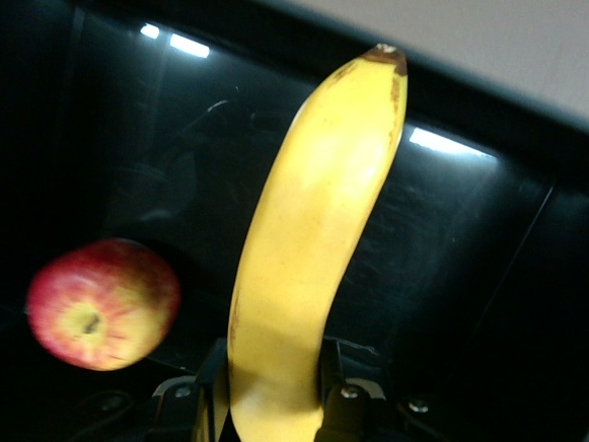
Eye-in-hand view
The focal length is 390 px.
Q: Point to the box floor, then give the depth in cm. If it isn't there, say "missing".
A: 500,243, 24.9 centimeters
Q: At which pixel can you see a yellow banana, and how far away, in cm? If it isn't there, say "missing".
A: 311,243, 11.8 centimeters
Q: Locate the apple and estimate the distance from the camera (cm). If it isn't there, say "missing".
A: 102,302, 20.1 centimeters
